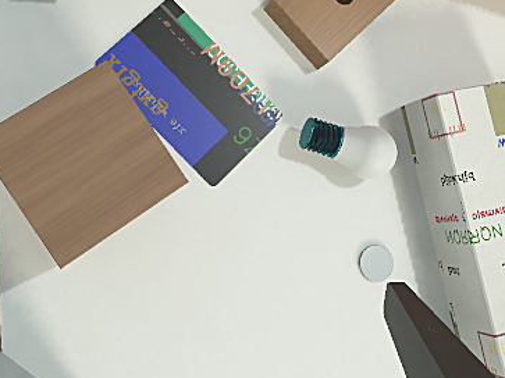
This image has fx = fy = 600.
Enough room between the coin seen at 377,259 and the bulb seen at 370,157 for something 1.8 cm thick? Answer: Yes.
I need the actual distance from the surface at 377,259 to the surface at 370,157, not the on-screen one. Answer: 5.7 cm.
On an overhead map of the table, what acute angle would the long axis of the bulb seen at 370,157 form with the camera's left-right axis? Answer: 15 deg.
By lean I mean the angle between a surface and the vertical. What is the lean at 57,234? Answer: 90 deg.
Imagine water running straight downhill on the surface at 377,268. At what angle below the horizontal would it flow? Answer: 0 deg.
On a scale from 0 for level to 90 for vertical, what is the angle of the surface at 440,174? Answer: 90 deg.
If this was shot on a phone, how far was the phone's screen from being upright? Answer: 74 deg.
